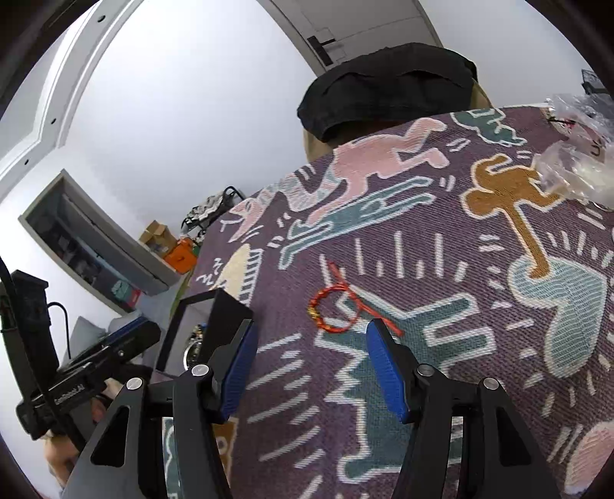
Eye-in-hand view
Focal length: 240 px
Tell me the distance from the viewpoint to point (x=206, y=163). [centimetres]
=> 164.5 cm.
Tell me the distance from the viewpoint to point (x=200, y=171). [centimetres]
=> 169.6 cm.
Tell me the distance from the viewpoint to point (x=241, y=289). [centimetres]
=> 34.4 cm.
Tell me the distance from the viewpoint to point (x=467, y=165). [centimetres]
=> 24.3 cm.
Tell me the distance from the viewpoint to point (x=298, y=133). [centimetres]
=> 147.7 cm.
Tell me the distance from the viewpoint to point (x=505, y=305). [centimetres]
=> 13.8 cm.
